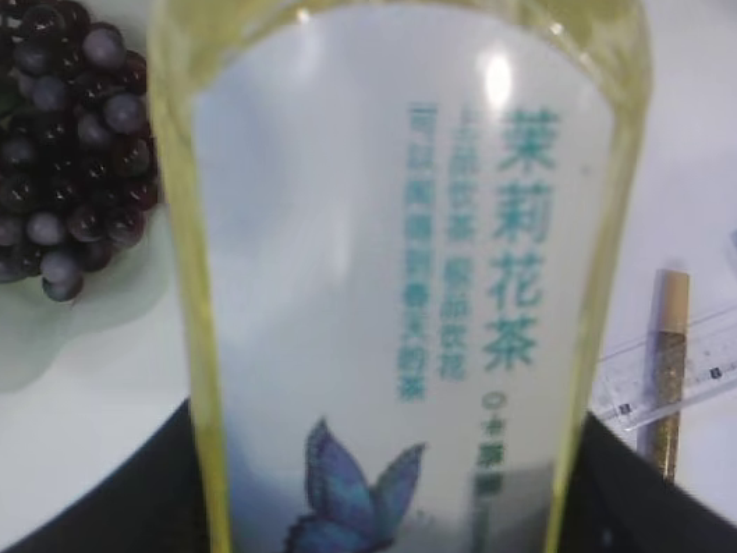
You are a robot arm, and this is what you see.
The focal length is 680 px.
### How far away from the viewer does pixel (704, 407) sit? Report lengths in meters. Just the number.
0.367

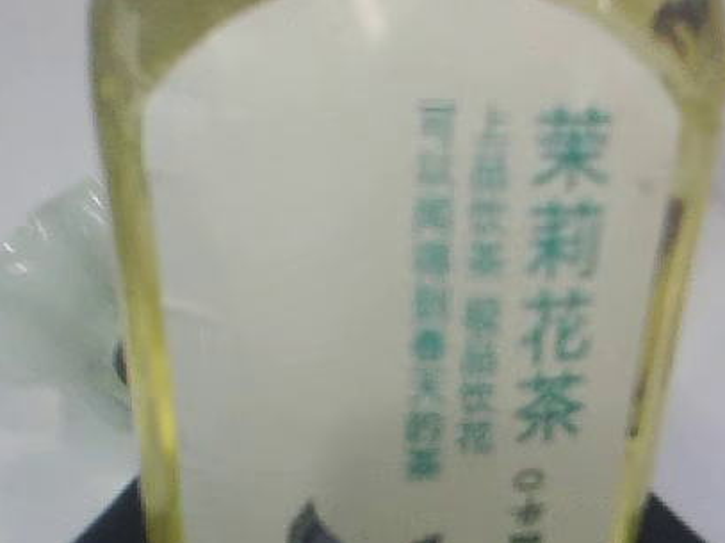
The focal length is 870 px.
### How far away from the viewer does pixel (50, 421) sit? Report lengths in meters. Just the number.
0.442

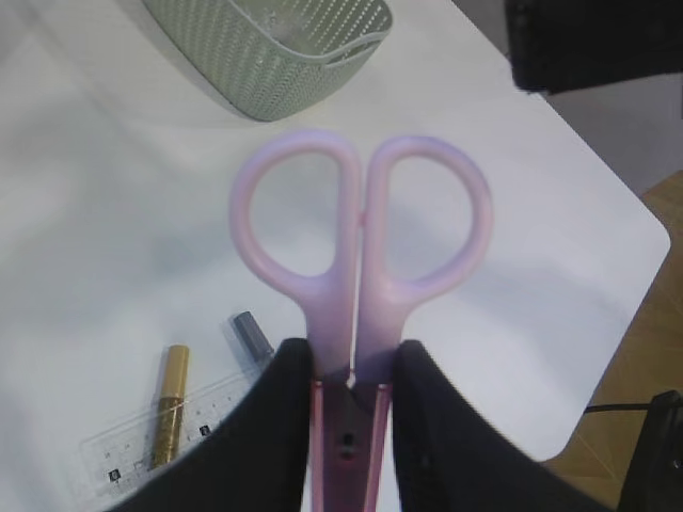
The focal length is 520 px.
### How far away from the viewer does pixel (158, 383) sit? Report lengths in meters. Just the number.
0.311

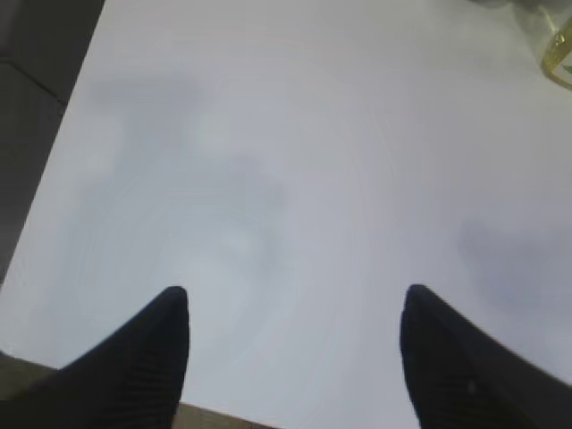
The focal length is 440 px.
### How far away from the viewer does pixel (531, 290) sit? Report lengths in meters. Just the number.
0.360

